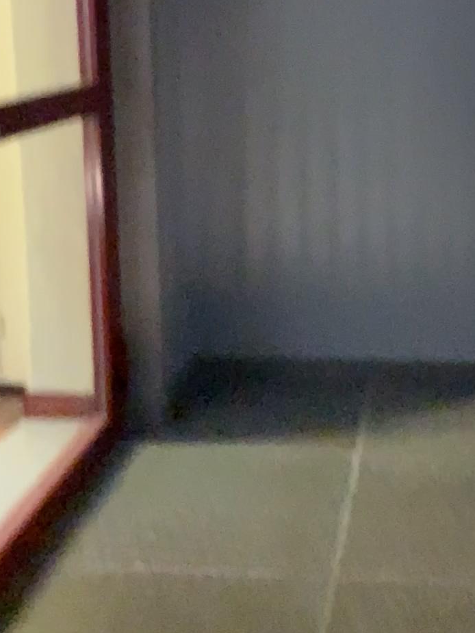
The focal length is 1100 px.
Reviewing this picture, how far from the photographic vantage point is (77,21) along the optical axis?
10.5 ft

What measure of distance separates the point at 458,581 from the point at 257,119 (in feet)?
5.86

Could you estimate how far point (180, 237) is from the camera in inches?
154

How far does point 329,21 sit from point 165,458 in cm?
151

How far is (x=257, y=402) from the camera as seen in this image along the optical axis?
3.66 meters

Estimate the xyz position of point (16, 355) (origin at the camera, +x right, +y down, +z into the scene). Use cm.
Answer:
(-72, 12, 370)

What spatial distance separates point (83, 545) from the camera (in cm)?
279

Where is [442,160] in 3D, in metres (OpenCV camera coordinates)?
(0.69, -0.52, 3.64)

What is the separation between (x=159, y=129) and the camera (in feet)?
12.4

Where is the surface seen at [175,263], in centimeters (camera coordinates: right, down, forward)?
(-22, -19, 395)

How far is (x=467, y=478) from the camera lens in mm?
3055

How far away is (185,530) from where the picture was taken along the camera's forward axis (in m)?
2.84

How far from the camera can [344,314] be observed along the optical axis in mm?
3871

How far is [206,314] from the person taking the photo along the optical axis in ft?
13.0
